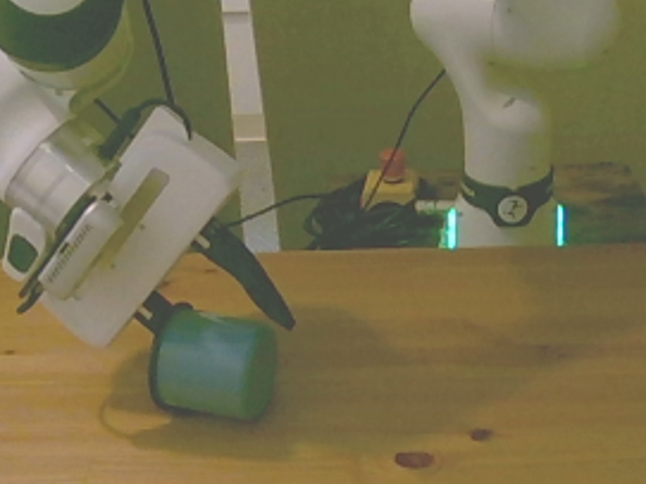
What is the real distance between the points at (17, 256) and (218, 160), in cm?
17.8
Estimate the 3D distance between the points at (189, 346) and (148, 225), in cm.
10.7
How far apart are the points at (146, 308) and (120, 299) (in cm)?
2.2
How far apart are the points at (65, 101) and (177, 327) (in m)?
0.192
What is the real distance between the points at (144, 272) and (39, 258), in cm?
8.1
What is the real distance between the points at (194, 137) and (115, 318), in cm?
16.3
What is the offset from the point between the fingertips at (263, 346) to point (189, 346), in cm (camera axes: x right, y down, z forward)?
-5.9, 0.0, 0.3
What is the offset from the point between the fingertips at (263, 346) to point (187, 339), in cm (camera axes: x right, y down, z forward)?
-6.1, -0.6, 0.1
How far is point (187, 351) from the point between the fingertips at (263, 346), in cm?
6.2
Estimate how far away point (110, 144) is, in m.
0.686
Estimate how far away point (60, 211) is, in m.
0.678
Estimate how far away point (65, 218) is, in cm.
68.8
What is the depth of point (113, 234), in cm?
71.0
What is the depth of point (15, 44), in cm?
60.4
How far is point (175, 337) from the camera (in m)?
0.746
